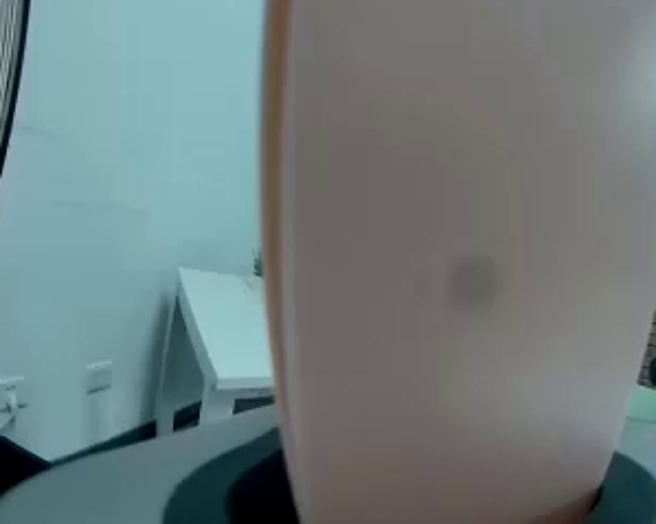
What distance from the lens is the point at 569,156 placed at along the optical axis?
0.026 meters

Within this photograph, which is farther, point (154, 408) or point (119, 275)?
point (154, 408)

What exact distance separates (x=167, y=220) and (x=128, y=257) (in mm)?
165

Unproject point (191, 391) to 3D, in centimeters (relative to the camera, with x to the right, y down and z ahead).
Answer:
(-57.3, 53.4, 134.6)

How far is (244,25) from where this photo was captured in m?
0.940

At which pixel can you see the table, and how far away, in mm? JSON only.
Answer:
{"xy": [216, 329], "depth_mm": 719}

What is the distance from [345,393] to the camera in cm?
3.6

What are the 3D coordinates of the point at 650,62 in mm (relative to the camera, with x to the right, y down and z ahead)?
(37, -24, 23)

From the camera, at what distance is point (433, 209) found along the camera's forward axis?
0.029 m

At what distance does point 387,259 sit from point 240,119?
122.9cm

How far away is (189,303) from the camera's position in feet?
2.639

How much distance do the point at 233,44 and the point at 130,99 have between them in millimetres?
384

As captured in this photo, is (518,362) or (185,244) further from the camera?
(185,244)

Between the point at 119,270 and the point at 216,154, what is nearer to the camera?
the point at 119,270

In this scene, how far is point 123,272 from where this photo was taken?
0.954 meters

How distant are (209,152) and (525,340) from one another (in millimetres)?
1169

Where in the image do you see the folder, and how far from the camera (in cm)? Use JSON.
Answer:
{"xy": [468, 180], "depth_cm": 2.8}

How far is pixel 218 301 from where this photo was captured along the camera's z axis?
0.879 metres

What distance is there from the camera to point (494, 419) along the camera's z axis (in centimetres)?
3.4
